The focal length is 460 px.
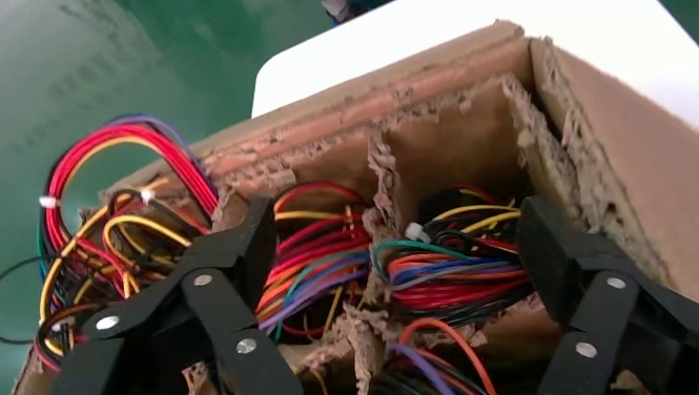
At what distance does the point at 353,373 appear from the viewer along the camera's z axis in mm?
187

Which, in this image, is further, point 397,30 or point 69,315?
point 397,30

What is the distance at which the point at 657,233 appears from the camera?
0.412 feet

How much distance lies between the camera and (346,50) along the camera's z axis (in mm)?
742

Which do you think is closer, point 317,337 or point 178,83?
point 317,337

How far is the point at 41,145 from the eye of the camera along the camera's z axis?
9.769 ft

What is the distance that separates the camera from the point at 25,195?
2.71 meters

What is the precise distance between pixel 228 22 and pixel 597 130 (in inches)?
117.79

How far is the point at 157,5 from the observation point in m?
3.46

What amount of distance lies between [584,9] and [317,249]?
1.851 ft

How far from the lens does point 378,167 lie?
213 mm

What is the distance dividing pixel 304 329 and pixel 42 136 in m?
3.49

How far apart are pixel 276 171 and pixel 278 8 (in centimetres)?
266.6

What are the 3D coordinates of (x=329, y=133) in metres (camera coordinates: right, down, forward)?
(-0.010, -0.032, 0.233)

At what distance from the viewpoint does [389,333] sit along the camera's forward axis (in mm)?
160

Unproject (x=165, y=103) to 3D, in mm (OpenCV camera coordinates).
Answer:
(-1029, -529, 2615)

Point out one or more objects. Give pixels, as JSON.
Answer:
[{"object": "torn cardboard divider", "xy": [381, 202]}]

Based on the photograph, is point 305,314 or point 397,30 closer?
point 305,314
